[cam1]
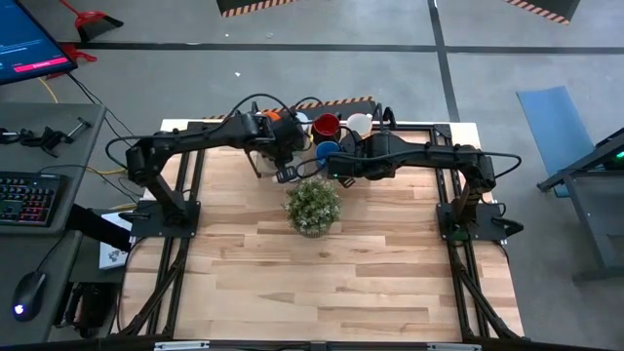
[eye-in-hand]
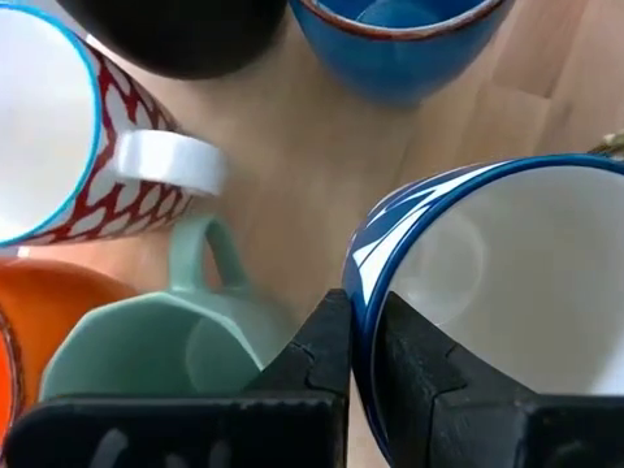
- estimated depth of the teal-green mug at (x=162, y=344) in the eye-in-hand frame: 19.9 cm
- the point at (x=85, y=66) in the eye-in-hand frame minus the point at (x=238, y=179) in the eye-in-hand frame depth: -10.2 cm
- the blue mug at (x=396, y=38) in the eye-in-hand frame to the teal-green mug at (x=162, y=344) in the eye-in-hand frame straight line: 16.4 cm
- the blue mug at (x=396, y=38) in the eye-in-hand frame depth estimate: 12.9 cm
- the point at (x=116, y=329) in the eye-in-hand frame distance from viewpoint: 15.5 cm
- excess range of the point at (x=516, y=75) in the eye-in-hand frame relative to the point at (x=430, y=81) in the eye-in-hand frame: 9.3 cm
